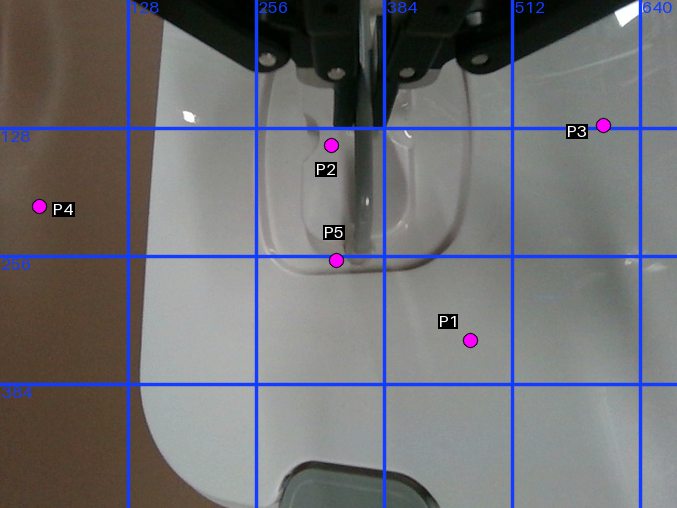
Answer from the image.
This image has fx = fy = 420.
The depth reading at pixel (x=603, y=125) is 16.9 centimetres.
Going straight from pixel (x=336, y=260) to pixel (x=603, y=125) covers 12.6 centimetres.
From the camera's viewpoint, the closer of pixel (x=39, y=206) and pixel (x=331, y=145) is pixel (x=331, y=145).
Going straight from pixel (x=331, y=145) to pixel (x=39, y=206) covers 42.9 centimetres.
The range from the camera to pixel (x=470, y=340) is 17.3 centimetres.
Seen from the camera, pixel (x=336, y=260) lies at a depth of 19.4 centimetres.
